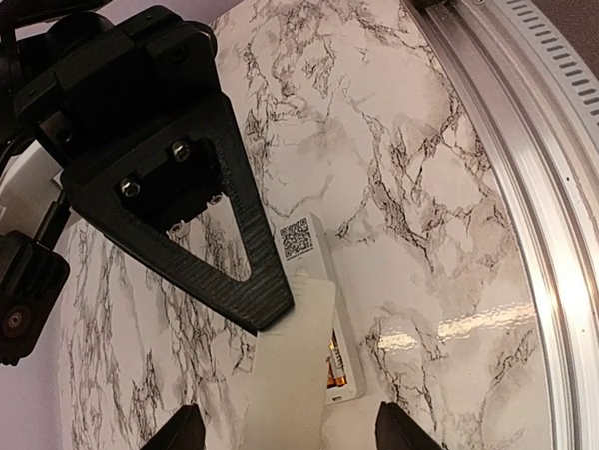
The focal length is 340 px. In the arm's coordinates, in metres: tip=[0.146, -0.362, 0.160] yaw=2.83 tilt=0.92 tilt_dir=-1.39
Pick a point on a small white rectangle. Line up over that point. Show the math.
Small white rectangle: at (285, 414)
Going straight down, the gripper lands at: (289, 422)
Offset right in the image ~ -0.001 m
Offset up in the image ~ 0.002 m
Image right, in the arm's axes = (cos(yaw), sin(yaw)) = (cos(2.83), sin(2.83)) = (-0.952, 0.307)
Image up, in the arm's axes = (-sin(yaw), cos(yaw)) = (-0.307, -0.952)
Move = offset right * image right + offset up * image up = -0.001 * (-0.952, 0.307) + 0.002 * (-0.307, -0.952) = (0.000, -0.002) m
Target = tip + move = (0.146, -0.362) + (0.000, -0.002) = (0.146, -0.364) m
Distance to move = sqrt(0.000**2 + (-0.002)**2) = 0.002 m
Lined up before the move (within 0.02 m)? 0.002 < 0.02, so yes
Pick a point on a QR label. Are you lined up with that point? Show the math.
QR label: at (296, 237)
Going straight down, the gripper lands at: (289, 422)
Offset right in the image ~ -0.069 m, after correcting for the viewing angle (in raw pixels, the point is right of the landing spot)
Offset up in the image ~ 0.117 m
Image right, in the arm's axes = (cos(yaw), sin(yaw)) = (cos(2.83), sin(2.83)) = (-0.952, 0.307)
Image up, in the arm's axes = (-sin(yaw), cos(yaw)) = (-0.307, -0.952)
Move = offset right * image right + offset up * image up = -0.069 * (-0.952, 0.307) + 0.117 * (-0.307, -0.952) = (0.030, -0.133) m
Target = tip + move = (0.146, -0.362) + (0.030, -0.133) = (0.176, -0.495) m
Distance to move = sqrt(0.030**2 + (-0.133)**2) = 0.136 m
Lined up (within 0.02 m)? 0.136 >= 0.02, so no
